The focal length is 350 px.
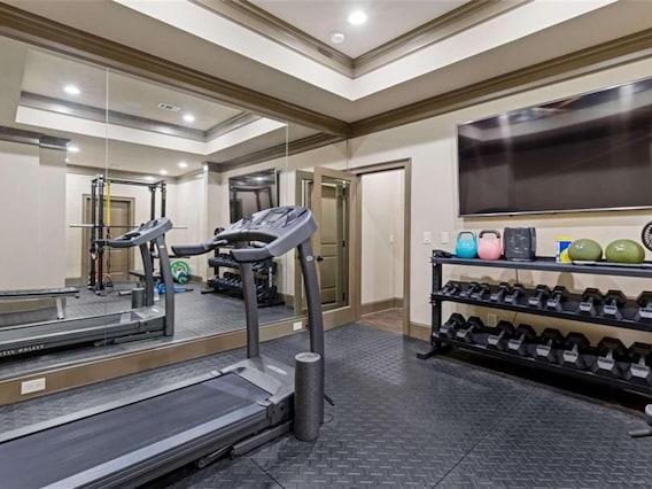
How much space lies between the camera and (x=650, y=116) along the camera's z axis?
275 cm

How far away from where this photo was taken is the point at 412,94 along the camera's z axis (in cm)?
402

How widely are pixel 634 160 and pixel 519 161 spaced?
863 millimetres

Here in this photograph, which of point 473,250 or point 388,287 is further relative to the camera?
point 388,287

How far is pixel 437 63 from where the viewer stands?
11.1 feet

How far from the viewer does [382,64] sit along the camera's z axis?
12.4 feet

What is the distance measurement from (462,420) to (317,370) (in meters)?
1.17

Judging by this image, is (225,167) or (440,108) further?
(225,167)

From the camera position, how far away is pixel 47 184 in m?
3.67

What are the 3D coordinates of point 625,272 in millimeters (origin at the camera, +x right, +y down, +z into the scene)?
(2162, 203, 2522)

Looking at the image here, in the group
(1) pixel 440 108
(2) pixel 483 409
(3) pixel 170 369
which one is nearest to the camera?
(2) pixel 483 409

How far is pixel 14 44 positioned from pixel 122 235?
6.28 feet

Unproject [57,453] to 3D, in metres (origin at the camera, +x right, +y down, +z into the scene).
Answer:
(-1.33, 1.04, 1.71)

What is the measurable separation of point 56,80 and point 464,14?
4.05m

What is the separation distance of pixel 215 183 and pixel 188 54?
221cm

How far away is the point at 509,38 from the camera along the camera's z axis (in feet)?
9.60

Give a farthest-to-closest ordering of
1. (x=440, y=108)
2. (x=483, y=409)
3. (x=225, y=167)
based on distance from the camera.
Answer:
1. (x=225, y=167)
2. (x=440, y=108)
3. (x=483, y=409)

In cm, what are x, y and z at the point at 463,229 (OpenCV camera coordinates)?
(157, -18, 398)

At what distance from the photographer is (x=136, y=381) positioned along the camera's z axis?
3.03 meters

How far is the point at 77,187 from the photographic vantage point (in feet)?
12.0

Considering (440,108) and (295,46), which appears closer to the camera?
(295,46)

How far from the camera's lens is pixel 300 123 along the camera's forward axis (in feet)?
15.0

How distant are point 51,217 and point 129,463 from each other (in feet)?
10.3
